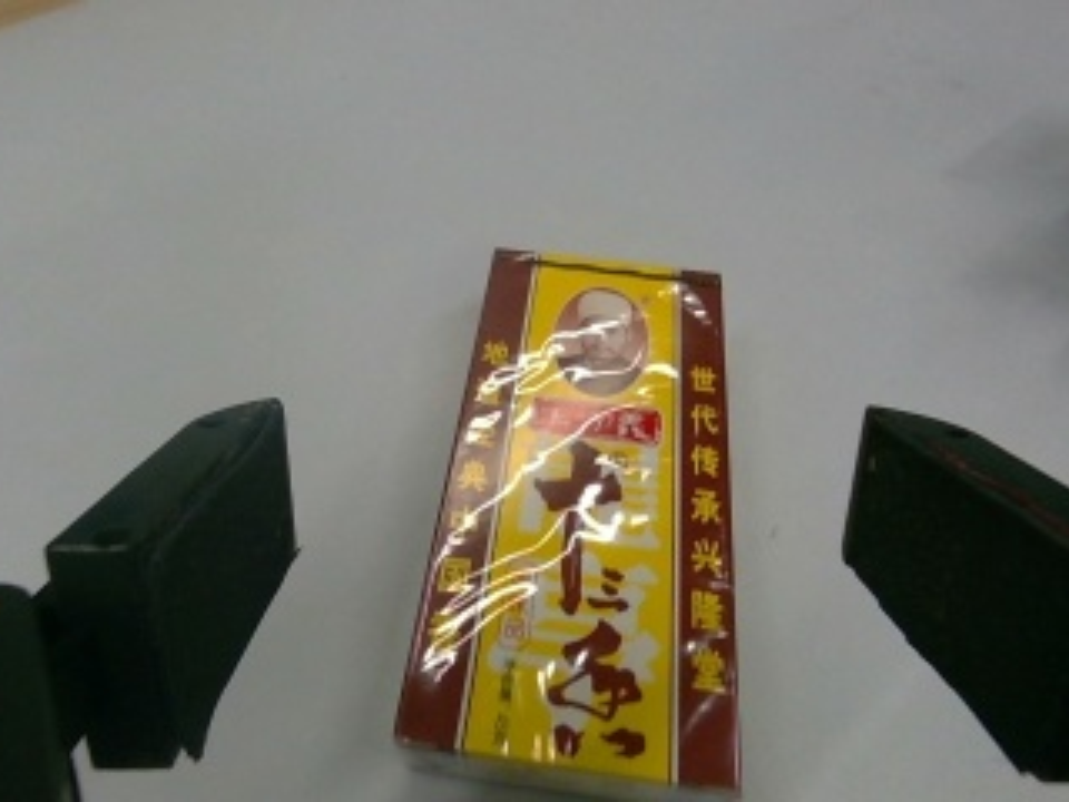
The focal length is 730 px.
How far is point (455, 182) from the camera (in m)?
0.24
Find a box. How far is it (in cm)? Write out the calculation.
Pixel: (589, 516)
Endpoints: (441, 498), (729, 535)
Apparent span = √((729 - 441)² + (535 - 498)²) = 290 px
Real span ≈ 5.8 cm
Depth = focal length · real span / apparent span = 730 · 5.8 / 290 = 14.6 cm
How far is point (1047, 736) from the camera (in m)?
0.06
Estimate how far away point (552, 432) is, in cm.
15.5
